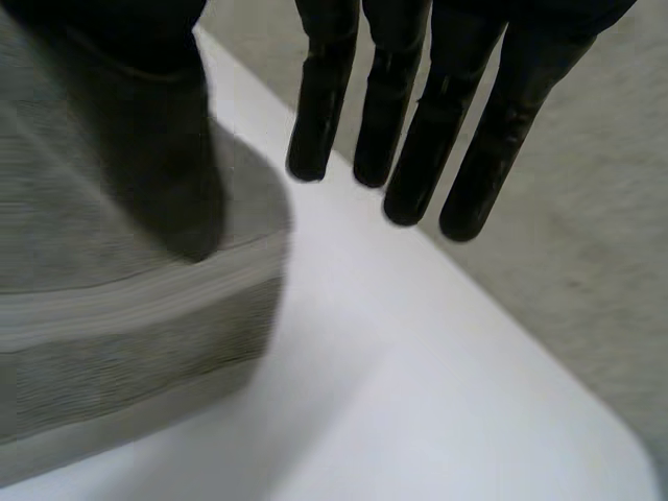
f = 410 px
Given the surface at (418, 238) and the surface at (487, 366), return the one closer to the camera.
The surface at (487, 366).
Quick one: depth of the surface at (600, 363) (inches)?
24.6 in.
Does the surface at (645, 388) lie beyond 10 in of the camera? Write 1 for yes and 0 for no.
1
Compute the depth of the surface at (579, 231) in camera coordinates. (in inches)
23.9 in.
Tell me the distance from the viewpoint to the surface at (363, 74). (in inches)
28.8 in.
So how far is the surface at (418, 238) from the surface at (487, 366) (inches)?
9.7 in.
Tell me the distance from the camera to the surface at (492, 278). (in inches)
27.0 in.
